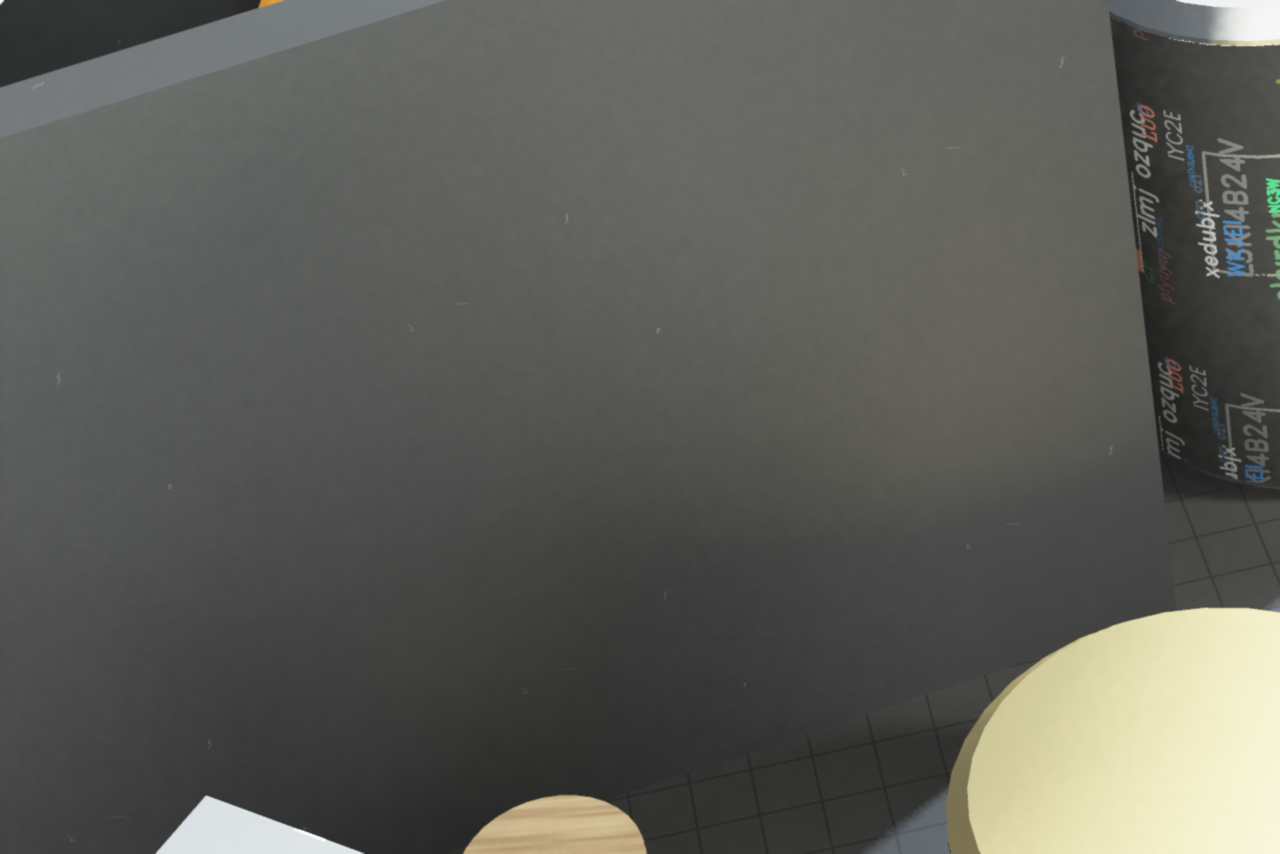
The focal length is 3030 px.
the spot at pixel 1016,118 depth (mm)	484
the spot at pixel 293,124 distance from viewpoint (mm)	452
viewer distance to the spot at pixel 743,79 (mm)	467
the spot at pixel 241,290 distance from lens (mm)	467
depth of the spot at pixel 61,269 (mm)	457
